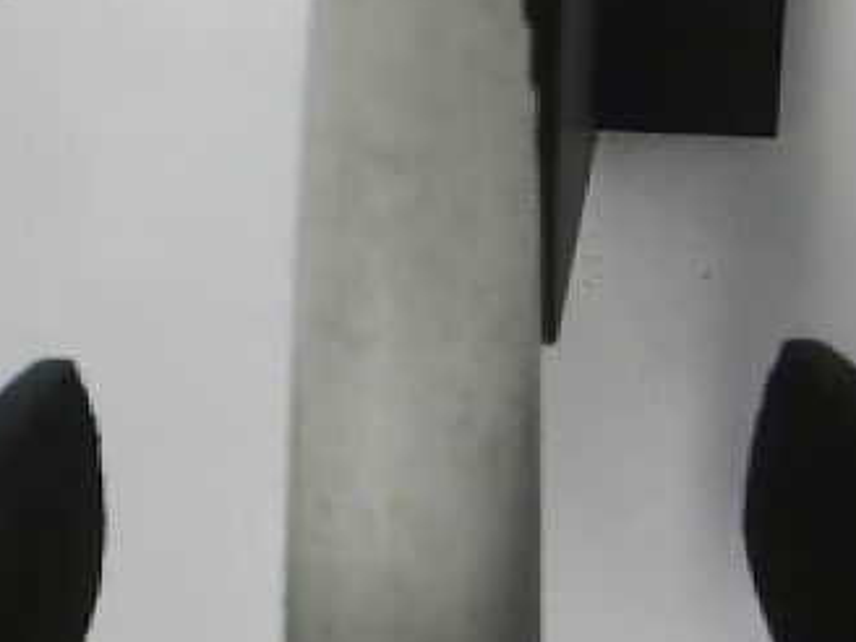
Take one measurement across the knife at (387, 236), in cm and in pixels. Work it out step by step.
Actual size ≈ 1.8 cm
Opposite edges: (298, 236), (538, 238)
Size in the image = √((538 - 298)² + (238 - 236)²) = 240 px
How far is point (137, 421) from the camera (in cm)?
25.1
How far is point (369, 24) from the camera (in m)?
0.085
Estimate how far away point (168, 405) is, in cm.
24.9
